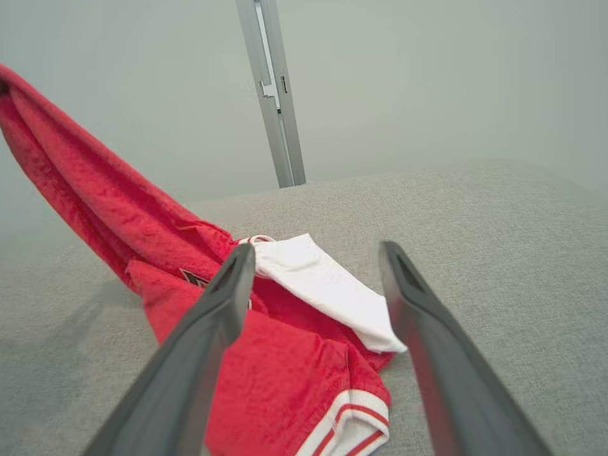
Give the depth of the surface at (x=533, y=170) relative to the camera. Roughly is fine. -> about 46 cm
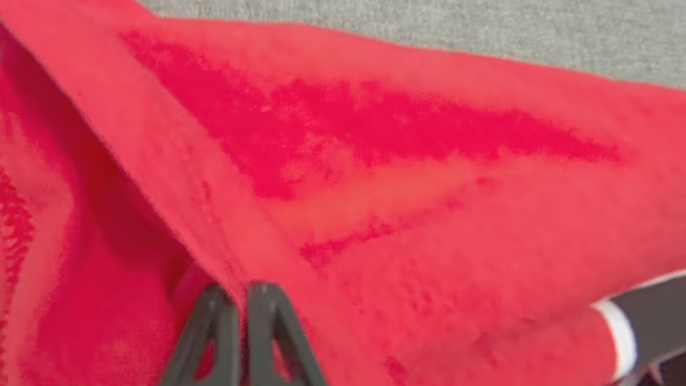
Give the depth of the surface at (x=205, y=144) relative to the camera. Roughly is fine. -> about 12 cm
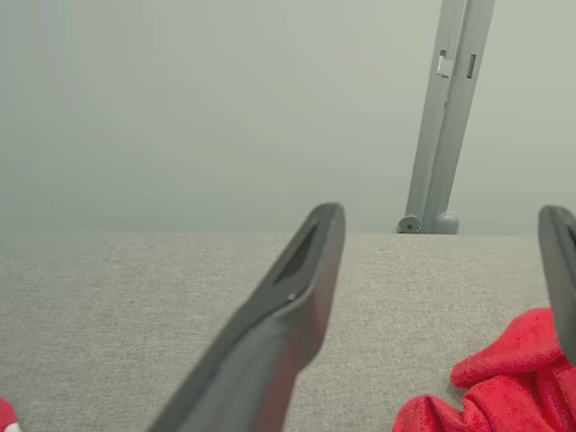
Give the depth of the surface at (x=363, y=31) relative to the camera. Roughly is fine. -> about 64 cm
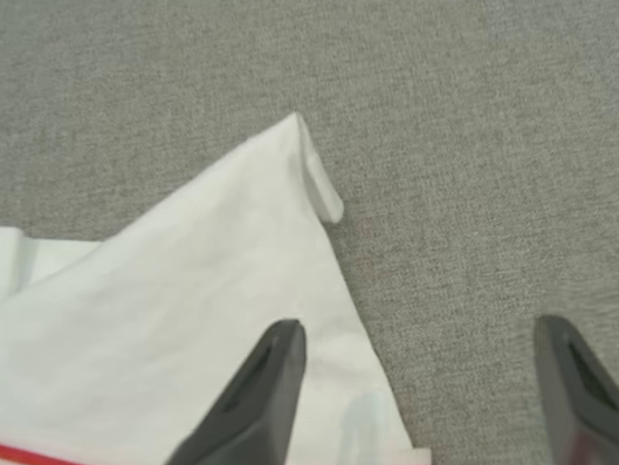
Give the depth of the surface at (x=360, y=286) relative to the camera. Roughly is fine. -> about 16 cm
